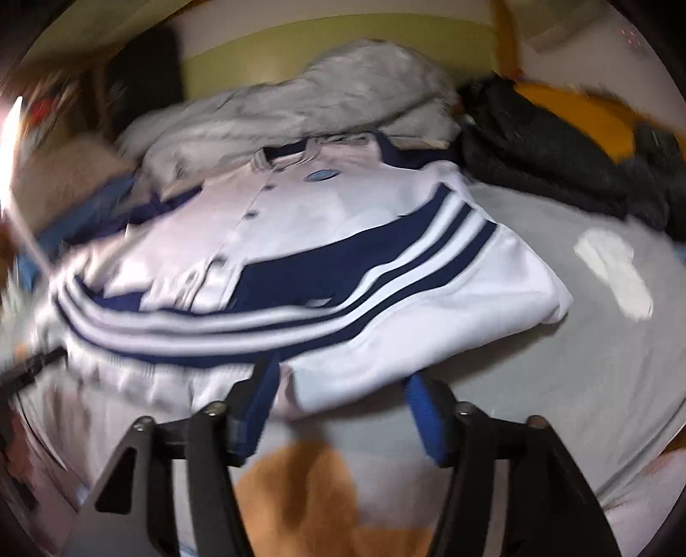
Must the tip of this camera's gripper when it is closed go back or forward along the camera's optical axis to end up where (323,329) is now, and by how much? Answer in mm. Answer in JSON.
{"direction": "forward", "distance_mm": 24}

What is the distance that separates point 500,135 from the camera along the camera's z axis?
0.259 m

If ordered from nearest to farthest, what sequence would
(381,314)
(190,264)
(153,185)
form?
(381,314), (190,264), (153,185)

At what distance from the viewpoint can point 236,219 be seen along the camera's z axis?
0.341 m

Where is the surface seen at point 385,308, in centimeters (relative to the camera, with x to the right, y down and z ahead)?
(2.4, 1.2, 14.5)

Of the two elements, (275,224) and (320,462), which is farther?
(275,224)

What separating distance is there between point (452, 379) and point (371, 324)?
0.057m

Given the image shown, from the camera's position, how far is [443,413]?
73mm

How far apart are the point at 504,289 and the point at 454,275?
1.27 inches

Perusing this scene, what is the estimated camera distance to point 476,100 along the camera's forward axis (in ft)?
2.174

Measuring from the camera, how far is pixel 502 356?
0.136 metres

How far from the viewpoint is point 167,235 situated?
350 millimetres

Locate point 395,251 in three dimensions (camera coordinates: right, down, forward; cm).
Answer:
(3.9, -2.6, 18.7)

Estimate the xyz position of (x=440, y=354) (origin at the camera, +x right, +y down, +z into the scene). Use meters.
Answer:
(0.046, 0.031, 0.113)

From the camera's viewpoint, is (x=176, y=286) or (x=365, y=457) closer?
(x=365, y=457)

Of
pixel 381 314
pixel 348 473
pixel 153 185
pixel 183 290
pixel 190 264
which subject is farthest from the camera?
pixel 153 185

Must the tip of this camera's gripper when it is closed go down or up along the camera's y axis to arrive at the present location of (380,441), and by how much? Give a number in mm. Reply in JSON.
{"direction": "down", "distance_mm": 43}

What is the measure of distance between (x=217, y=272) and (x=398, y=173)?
294 millimetres

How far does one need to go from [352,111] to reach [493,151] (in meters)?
0.468

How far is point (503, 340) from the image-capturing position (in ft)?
0.471

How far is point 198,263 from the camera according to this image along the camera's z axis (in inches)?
10.27

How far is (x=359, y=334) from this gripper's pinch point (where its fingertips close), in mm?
17

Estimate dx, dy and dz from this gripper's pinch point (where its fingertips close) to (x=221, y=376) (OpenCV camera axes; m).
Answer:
(-0.074, 0.018, 0.012)

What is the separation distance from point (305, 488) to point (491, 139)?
1.340 ft

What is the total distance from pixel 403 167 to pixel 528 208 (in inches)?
8.25

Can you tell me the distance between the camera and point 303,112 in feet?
2.038
